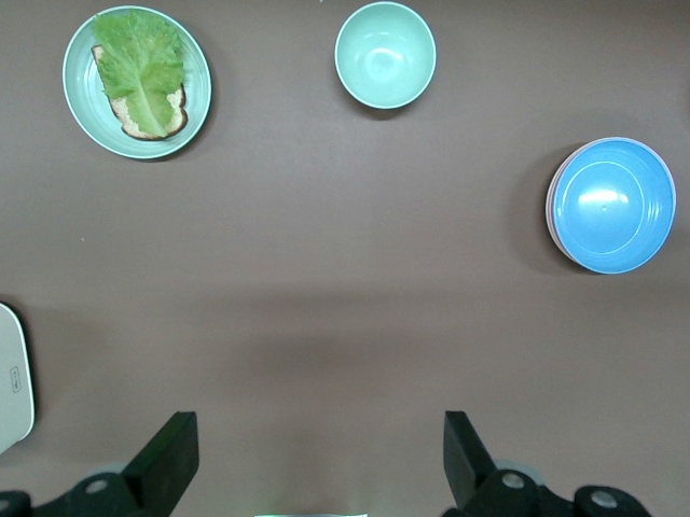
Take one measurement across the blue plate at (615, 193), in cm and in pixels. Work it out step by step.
Actual size ≈ 19.8 cm
Opposite edges: (613, 138), (613, 273)
Size in pixels = 273 - 138 = 135 px
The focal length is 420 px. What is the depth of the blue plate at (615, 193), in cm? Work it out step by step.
Distance from the camera = focal length × actual size / size in pixels = 420 × 19.8 / 135 = 61.6 cm
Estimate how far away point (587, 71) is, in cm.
60.6
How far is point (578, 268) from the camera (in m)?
0.656
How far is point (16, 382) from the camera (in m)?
0.633
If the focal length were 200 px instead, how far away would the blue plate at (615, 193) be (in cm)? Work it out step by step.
Distance from the camera = focal length × actual size / size in pixels = 200 × 19.8 / 135 = 29.3 cm
